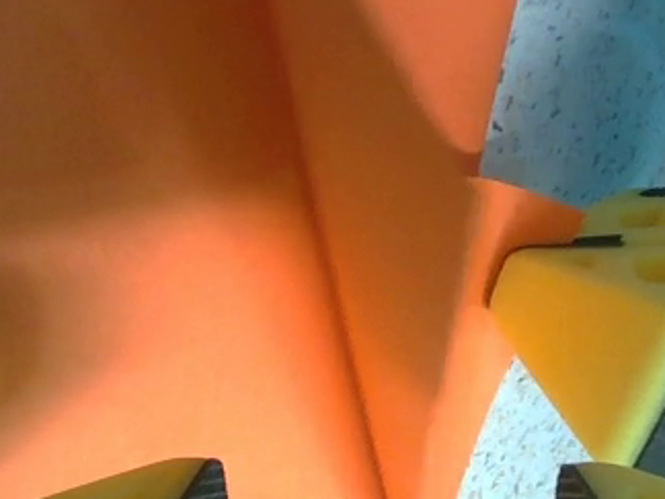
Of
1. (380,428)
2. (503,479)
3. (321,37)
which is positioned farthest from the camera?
(503,479)

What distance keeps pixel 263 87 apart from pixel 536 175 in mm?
80

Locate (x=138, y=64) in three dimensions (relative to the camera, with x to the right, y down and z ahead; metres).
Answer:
(-0.023, -0.022, 0.096)

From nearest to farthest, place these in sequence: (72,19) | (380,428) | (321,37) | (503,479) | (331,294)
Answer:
1. (72,19)
2. (321,37)
3. (331,294)
4. (380,428)
5. (503,479)

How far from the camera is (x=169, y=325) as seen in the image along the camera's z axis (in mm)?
113

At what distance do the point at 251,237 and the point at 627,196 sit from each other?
0.291 feet

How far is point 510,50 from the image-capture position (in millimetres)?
146

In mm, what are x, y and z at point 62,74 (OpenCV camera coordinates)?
(-30, -19, 89)

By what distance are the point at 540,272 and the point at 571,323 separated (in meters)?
0.011

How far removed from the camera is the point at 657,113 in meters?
0.201

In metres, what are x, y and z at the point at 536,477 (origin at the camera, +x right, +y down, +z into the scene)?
(0.058, 0.064, 0.225)

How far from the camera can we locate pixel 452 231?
0.469ft

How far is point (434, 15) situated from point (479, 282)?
0.164 ft

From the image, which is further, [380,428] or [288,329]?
[380,428]

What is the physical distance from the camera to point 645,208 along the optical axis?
15.9cm

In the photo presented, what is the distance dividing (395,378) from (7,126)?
0.087 m

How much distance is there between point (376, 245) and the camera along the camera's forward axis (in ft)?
0.448

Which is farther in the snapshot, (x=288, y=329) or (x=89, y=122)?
(x=288, y=329)

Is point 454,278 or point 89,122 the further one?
point 454,278

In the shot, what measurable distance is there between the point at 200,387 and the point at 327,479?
42mm

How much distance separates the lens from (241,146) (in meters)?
0.110

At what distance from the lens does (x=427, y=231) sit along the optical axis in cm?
14.2

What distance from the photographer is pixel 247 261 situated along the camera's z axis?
11.9 centimetres
